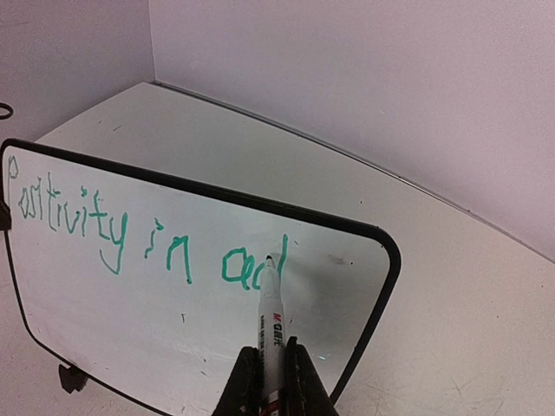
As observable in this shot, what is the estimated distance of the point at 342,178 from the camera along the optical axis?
471 millimetres

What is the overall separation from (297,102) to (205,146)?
8.04 inches

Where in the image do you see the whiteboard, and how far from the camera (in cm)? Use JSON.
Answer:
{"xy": [173, 338], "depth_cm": 16.9}

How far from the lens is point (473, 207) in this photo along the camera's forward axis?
46.6 centimetres

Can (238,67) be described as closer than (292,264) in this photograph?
No

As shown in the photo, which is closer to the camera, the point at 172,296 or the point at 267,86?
the point at 172,296

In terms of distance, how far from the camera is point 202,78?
2.165 feet

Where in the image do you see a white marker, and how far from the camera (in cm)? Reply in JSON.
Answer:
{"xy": [272, 316], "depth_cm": 10.0}

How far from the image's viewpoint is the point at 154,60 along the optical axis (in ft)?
2.340

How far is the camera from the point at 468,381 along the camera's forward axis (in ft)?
0.835

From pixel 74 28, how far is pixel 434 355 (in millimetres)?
862

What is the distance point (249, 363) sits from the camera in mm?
78

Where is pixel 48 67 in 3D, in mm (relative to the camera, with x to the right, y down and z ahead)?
(-482, -311, 471)

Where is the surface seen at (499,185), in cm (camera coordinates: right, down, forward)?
(39.5, -4.4, 41.1)

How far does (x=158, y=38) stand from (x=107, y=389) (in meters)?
0.770

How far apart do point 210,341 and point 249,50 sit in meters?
0.553

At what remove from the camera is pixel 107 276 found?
168 mm

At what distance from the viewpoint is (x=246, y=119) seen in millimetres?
575

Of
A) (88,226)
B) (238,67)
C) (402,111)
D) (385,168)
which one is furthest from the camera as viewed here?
(238,67)
